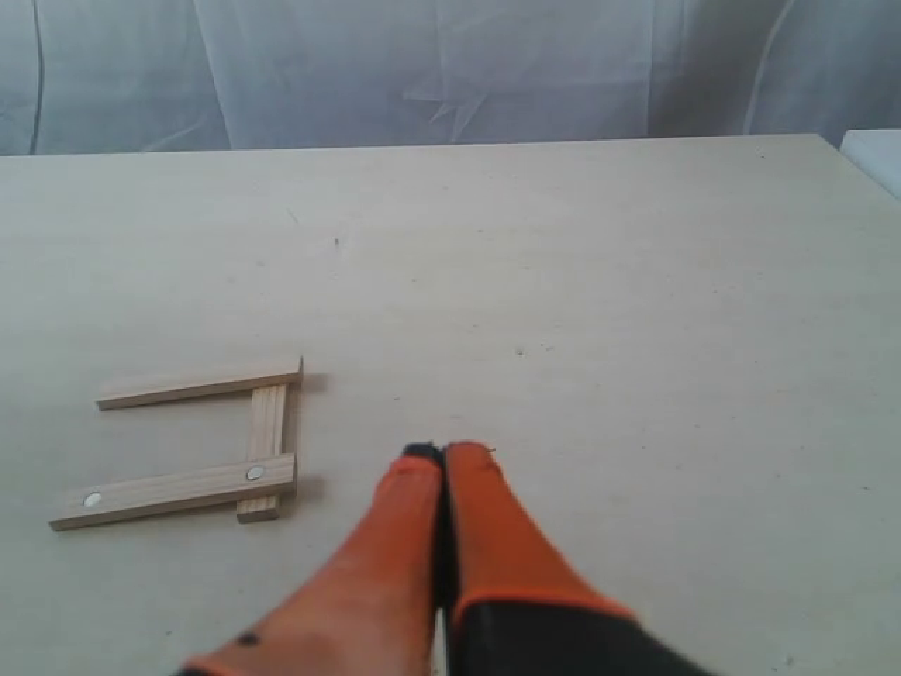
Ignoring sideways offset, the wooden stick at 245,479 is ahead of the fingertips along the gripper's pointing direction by 0.180 meters.
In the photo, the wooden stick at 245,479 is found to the left of the gripper.
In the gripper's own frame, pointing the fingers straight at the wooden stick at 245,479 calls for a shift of 0.093 meters to the left and 0.118 meters down.
